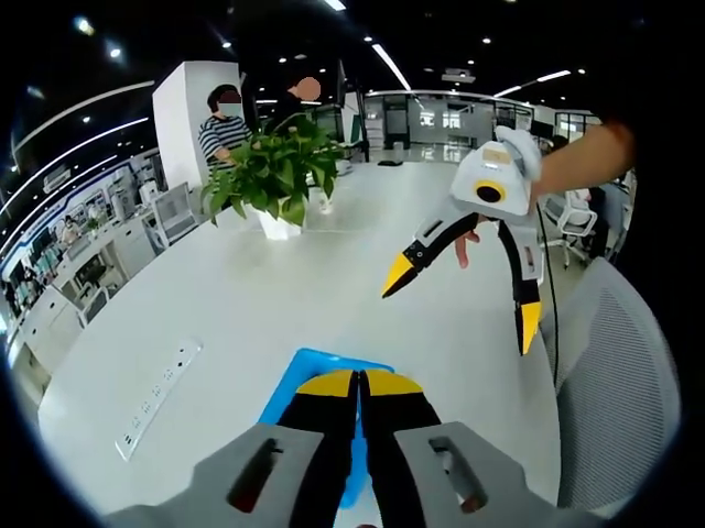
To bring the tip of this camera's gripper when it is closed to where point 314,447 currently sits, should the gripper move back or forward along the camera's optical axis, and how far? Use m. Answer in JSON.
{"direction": "back", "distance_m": 0.068}

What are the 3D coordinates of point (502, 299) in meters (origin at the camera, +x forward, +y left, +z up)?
(0.366, -0.270, -0.065)

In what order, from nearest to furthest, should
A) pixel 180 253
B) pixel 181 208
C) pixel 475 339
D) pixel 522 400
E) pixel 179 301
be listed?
pixel 522 400, pixel 475 339, pixel 179 301, pixel 180 253, pixel 181 208

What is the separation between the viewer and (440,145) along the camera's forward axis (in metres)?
4.722

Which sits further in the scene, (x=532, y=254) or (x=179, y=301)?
(x=179, y=301)

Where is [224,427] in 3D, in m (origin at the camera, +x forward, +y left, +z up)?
(0.215, 0.177, -0.218)

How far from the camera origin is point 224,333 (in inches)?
14.21

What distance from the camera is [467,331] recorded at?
323 millimetres

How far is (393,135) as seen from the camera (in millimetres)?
5067

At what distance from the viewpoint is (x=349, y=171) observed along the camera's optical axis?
133.9cm

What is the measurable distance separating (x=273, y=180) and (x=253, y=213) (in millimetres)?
449

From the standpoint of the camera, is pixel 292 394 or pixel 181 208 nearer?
pixel 292 394

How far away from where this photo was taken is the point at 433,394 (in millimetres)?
249

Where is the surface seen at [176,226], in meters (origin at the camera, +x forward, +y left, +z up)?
(1.763, 1.769, 0.380)

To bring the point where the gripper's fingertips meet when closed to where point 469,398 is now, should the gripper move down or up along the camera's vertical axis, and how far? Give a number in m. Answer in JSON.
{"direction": "down", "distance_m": 0.111}

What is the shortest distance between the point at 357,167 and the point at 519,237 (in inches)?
57.30

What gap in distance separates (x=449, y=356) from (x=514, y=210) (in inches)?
8.55

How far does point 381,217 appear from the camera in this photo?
0.713 metres

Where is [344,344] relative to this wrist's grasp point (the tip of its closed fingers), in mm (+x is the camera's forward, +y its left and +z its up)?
(218, 22, -62)

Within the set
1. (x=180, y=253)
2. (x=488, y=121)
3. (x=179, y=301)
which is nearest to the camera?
(x=179, y=301)

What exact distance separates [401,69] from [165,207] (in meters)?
5.337

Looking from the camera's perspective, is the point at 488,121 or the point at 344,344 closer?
the point at 344,344

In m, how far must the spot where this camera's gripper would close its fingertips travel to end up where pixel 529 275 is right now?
0.172

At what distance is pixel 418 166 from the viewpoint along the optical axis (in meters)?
1.397

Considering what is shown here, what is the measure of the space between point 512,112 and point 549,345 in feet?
19.935

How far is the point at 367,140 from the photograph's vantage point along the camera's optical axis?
176.4cm

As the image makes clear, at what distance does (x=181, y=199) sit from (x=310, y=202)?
5.967 ft
